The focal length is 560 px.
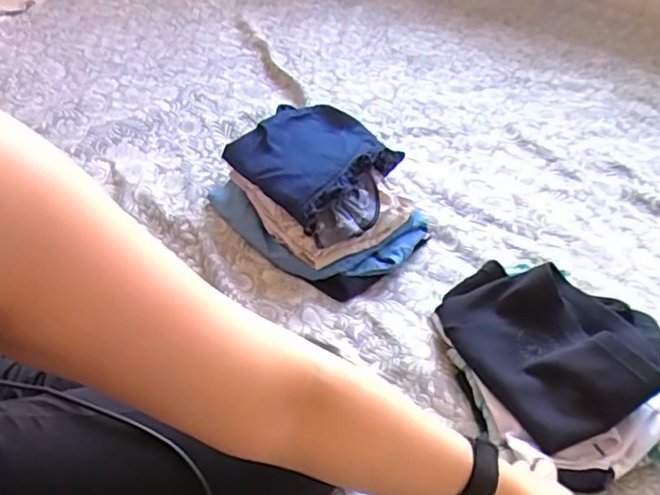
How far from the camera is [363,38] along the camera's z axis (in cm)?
119.2

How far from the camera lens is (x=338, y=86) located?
1.066 m

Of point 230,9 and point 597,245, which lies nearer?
point 597,245

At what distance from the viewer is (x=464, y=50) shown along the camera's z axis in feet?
3.799

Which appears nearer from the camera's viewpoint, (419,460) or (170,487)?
(419,460)

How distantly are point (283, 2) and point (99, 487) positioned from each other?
3.692ft

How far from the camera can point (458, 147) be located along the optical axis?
94.1cm

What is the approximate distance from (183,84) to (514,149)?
611 mm

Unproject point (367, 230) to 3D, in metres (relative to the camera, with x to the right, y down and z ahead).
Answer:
(0.048, -0.022, 0.718)

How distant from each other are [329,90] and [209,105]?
22.4cm

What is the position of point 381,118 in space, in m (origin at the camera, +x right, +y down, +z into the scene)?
(0.092, -0.231, 0.998)

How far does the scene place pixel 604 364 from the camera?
22.55 inches

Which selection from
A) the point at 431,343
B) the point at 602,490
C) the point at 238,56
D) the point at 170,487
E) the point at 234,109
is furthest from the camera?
the point at 238,56

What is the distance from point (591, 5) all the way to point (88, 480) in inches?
51.84

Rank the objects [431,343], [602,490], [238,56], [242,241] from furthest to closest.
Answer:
[238,56], [242,241], [431,343], [602,490]

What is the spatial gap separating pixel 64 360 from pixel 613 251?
73.8cm

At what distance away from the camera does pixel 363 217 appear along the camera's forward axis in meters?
0.717

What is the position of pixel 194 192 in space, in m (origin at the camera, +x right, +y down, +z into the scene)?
(-0.207, -0.084, 0.852)

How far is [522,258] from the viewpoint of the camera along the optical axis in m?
0.782

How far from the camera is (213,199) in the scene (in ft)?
2.726

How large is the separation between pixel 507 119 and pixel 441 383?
0.563 m

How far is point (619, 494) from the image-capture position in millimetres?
572

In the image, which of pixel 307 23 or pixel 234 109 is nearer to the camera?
pixel 234 109
